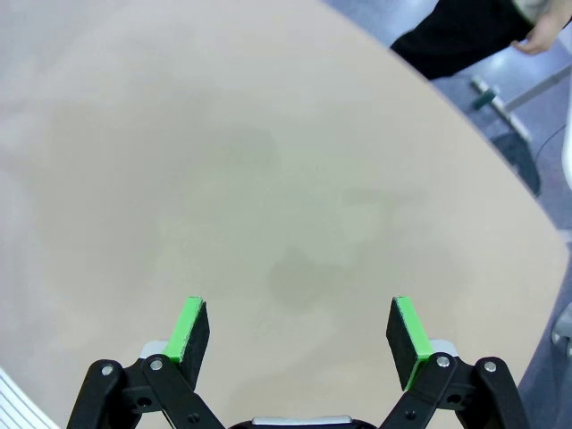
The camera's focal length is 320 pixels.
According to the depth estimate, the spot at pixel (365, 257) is three hundred nineteen millimetres from the camera.
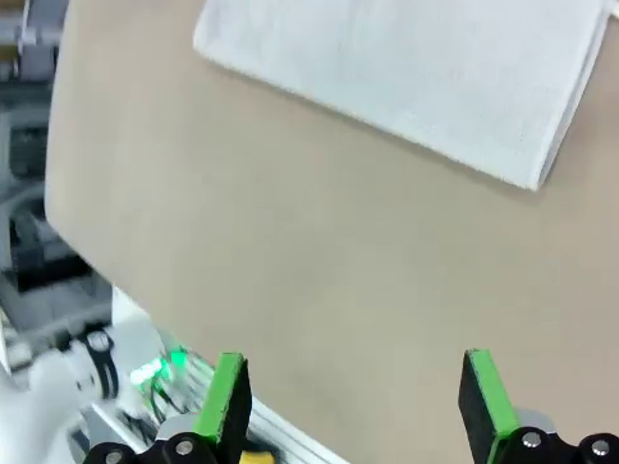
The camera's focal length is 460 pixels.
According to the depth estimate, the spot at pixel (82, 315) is two thousand one hundred forty-seven millimetres from the camera.
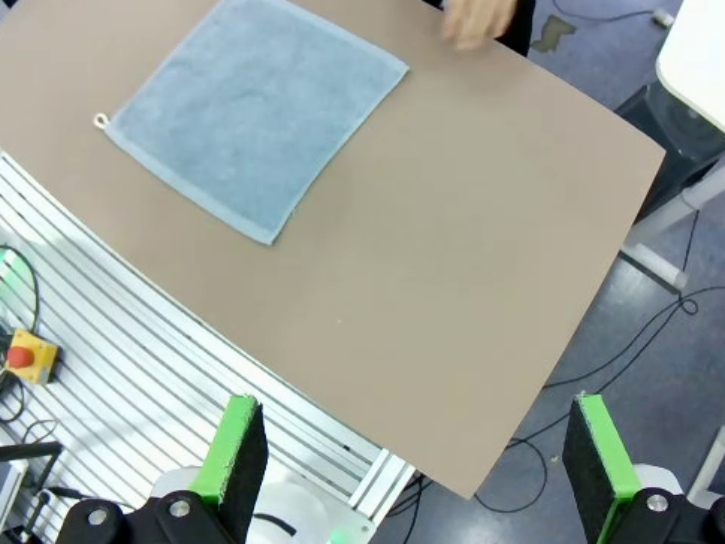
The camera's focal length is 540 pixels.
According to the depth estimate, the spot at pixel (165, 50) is eight hundred five millimetres from the camera.
